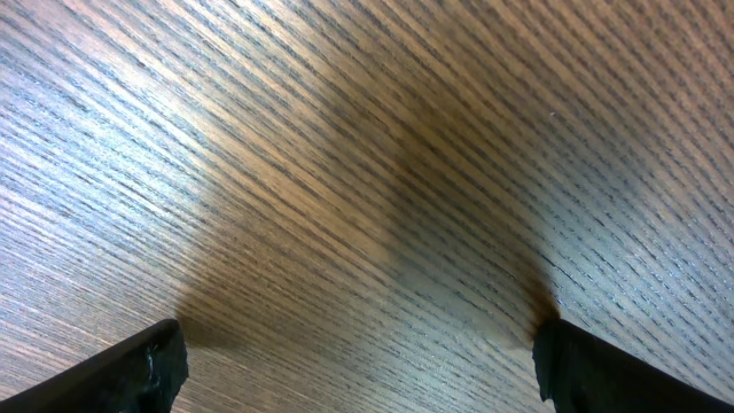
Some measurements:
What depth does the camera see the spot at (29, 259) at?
About 0.092 metres
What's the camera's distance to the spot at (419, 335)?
About 0.100 metres
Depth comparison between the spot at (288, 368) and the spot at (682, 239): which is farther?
The spot at (288, 368)
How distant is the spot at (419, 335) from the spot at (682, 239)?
About 0.067 metres
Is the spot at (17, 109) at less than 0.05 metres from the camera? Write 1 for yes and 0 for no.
0
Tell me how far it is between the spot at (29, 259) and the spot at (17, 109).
About 0.039 metres
